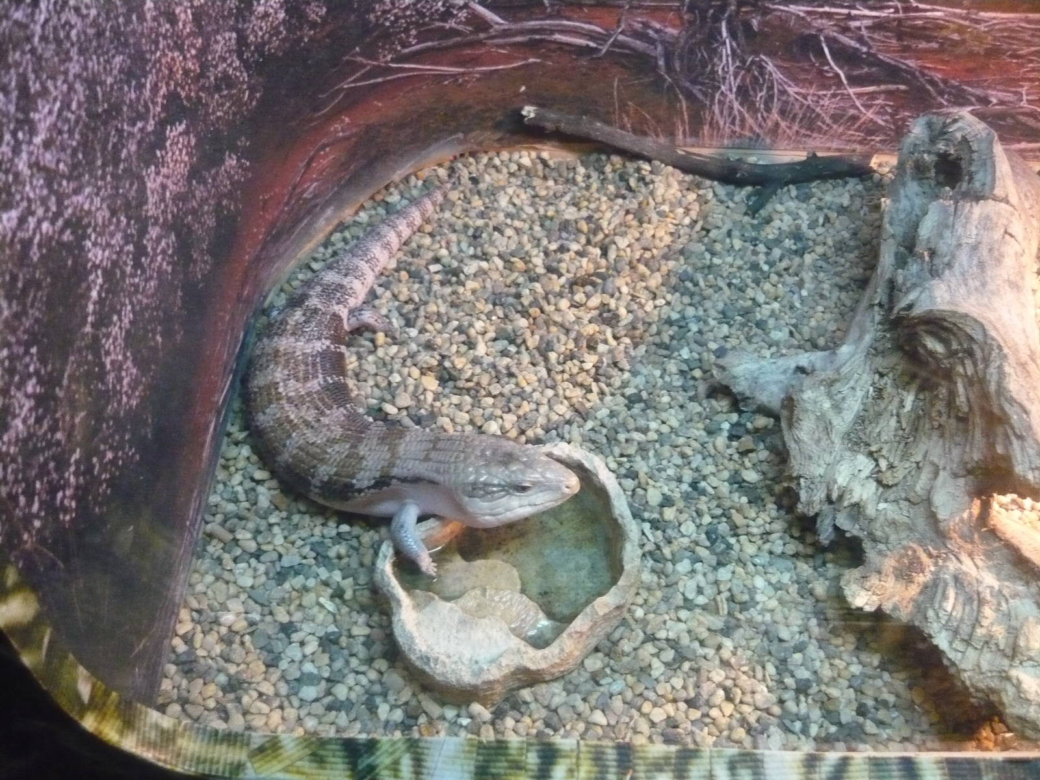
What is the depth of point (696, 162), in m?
0.866
